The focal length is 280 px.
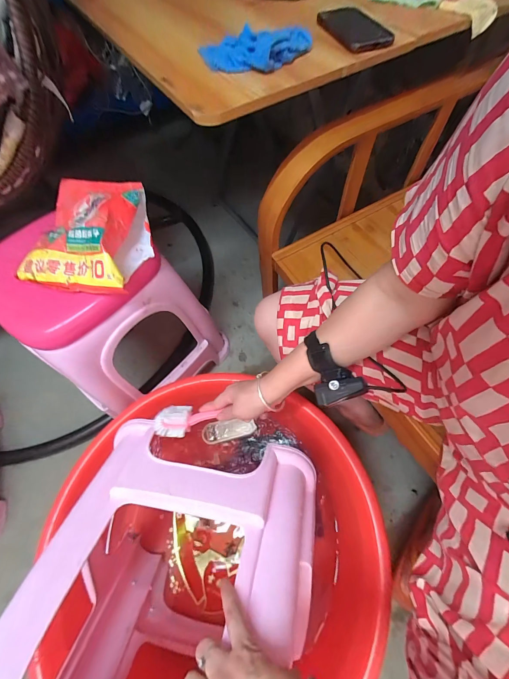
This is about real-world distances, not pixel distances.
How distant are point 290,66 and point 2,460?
1.126 metres

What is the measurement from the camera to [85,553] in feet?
1.251

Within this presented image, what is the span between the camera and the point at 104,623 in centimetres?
56.2

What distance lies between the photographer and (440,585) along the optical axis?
0.381 m

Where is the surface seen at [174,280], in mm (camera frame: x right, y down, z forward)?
(-178, -137, 638)

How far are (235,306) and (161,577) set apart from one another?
0.748m

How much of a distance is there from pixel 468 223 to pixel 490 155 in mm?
46

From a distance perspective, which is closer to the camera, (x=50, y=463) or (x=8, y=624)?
(x=8, y=624)

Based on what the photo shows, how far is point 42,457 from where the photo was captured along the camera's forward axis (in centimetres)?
82.4

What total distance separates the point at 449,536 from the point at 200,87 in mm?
734

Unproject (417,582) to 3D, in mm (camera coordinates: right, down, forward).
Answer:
(214, 314, 383)

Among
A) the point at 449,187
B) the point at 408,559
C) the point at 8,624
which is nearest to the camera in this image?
the point at 449,187

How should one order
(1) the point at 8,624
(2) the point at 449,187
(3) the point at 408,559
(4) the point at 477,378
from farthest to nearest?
(3) the point at 408,559 → (1) the point at 8,624 → (4) the point at 477,378 → (2) the point at 449,187

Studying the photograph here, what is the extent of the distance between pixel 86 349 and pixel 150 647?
57.1 cm

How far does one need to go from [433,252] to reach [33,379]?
3.590 feet

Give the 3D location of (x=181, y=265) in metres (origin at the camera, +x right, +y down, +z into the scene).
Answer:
(-0.299, -0.315, 1.169)

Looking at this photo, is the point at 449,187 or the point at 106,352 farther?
the point at 106,352

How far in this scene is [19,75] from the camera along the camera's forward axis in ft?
1.302

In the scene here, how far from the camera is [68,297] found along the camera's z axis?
0.503 metres

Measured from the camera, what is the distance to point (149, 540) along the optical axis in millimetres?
711

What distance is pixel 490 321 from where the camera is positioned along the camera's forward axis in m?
0.223

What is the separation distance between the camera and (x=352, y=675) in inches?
19.22

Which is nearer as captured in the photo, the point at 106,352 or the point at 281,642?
the point at 281,642
